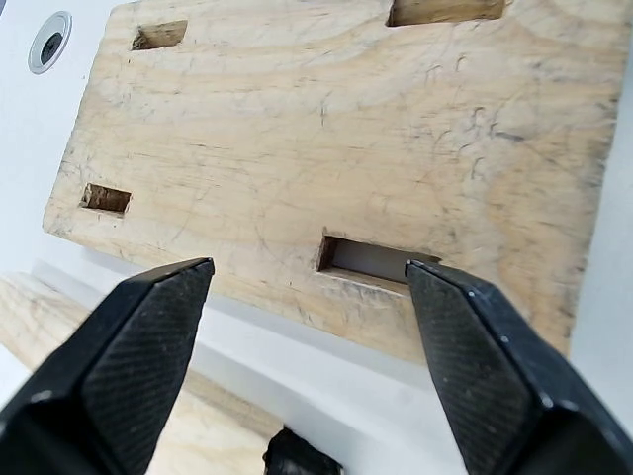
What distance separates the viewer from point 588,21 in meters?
0.089

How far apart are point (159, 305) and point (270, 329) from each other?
7.4 cm

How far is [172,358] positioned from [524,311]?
94 millimetres

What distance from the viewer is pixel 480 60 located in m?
0.100

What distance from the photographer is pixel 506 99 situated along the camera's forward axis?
3.75 inches

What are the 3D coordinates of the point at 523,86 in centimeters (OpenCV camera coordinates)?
(6.5, -5.2, 9.4)

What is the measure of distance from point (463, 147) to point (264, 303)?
0.090m

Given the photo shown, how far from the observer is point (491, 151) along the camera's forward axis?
95mm

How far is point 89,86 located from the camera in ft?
0.573

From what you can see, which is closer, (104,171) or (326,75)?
(326,75)

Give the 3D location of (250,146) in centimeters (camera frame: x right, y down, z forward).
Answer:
(-2.8, -4.5, 12.9)

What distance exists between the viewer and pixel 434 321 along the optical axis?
0.080m

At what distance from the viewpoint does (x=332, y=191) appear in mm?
113

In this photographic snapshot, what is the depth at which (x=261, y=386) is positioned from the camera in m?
0.135

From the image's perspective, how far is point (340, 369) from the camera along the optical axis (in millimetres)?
123

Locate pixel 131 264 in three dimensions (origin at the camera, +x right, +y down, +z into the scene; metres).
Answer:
(-0.106, 0.007, 0.173)

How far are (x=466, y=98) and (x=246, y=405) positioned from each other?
14.9 cm

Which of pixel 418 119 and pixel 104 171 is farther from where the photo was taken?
pixel 104 171

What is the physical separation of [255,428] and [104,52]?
0.723 ft

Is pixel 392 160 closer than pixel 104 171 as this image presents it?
Yes
